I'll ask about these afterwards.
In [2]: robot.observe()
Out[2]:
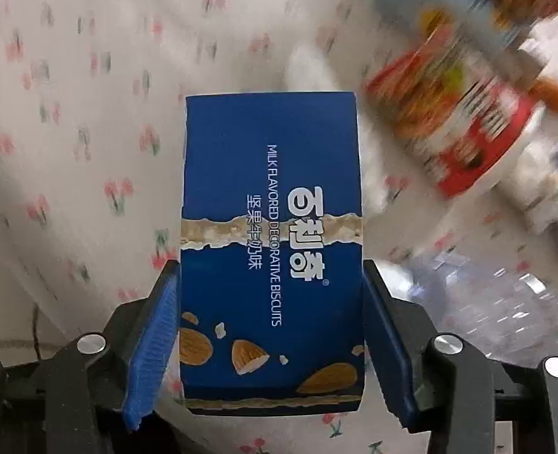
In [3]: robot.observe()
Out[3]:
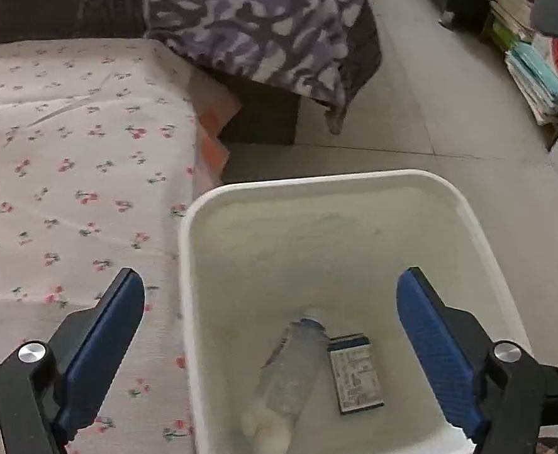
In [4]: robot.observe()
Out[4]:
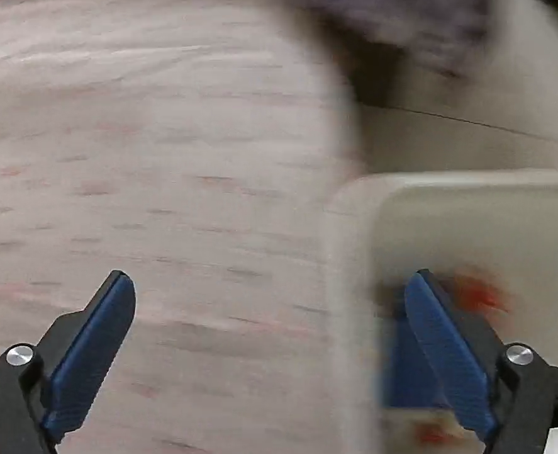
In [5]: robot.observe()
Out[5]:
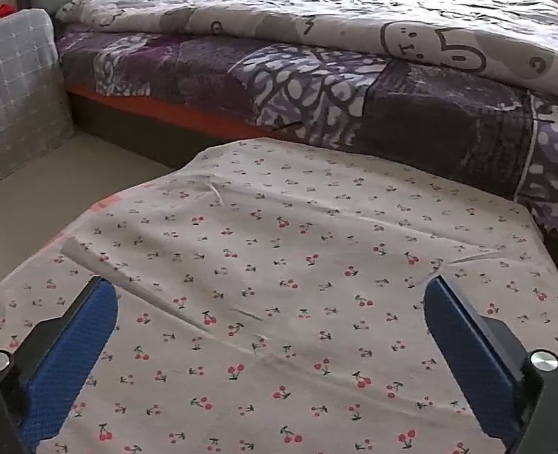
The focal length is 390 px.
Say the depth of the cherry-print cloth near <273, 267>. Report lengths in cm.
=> 41.6 cm
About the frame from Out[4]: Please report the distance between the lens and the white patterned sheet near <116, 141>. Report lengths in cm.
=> 23.4 cm
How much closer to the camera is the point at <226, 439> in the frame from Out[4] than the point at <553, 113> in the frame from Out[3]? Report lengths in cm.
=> 51.3 cm
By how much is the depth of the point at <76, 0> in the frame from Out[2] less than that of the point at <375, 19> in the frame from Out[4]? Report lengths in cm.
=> 16.5 cm
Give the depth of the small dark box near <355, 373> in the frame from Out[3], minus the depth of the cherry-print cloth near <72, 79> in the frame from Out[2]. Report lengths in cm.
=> 27.2 cm
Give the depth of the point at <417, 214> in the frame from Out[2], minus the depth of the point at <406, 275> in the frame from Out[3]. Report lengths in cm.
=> 9.9 cm
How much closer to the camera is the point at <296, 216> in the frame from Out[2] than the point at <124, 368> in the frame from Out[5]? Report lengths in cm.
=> 21.3 cm
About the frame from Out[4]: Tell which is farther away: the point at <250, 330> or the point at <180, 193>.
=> the point at <180, 193>
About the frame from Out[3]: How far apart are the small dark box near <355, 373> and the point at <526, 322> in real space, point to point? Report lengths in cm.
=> 30.8 cm
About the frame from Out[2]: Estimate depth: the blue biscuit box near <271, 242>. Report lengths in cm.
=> 10.9 cm
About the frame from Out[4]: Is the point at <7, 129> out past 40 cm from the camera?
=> no
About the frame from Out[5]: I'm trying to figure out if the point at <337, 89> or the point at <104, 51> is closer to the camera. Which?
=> the point at <337, 89>
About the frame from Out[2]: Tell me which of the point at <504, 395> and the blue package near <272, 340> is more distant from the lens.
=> the blue package near <272, 340>
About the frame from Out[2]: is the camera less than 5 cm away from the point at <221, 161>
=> no
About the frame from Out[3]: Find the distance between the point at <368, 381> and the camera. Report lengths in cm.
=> 44.6 cm
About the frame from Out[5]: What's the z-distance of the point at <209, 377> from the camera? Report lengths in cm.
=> 31.9 cm
